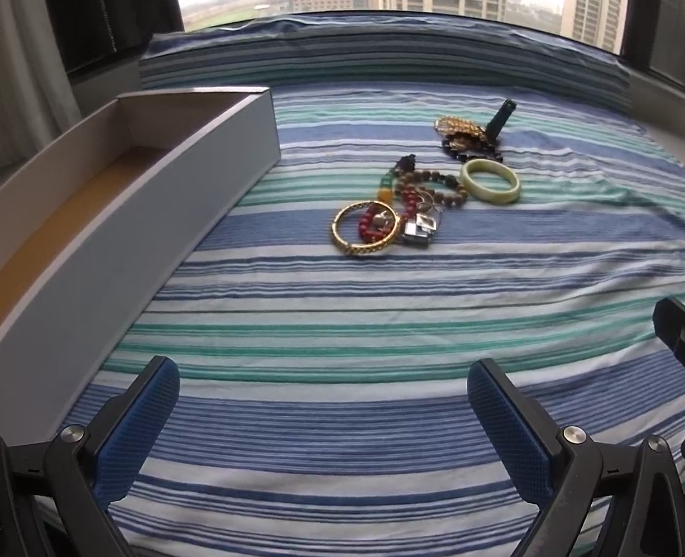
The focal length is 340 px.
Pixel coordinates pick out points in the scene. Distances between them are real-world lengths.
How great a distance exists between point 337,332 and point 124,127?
1.633 ft

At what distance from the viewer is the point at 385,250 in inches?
12.29

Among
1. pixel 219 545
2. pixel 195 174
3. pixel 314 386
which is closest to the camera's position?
pixel 219 545

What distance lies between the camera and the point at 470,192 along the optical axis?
0.361 metres

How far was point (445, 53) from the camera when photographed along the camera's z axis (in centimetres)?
57.1

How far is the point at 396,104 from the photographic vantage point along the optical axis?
0.522 m

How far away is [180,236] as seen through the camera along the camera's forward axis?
0.294 meters

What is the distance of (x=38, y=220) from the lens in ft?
1.165

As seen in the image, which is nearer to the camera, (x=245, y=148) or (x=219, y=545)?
(x=219, y=545)

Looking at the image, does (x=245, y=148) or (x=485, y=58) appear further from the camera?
(x=485, y=58)

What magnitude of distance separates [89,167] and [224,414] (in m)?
0.462

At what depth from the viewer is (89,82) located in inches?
22.35

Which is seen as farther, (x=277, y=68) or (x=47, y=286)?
(x=277, y=68)

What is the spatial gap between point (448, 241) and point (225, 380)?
0.230 m

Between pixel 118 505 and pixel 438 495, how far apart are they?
215mm

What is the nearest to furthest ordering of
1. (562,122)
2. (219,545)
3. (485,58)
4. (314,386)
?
1. (219,545)
2. (314,386)
3. (562,122)
4. (485,58)

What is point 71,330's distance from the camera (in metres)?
0.199

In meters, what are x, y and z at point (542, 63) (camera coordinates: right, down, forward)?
(0.453, -0.462, 0.553)

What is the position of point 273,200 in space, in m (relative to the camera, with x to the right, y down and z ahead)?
(-0.075, -0.085, 0.364)

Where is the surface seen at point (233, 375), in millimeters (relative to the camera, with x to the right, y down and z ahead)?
(-79, 71, 236)

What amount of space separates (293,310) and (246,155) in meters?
0.189

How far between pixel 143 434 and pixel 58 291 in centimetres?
17.9

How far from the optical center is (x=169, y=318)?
10.53 inches
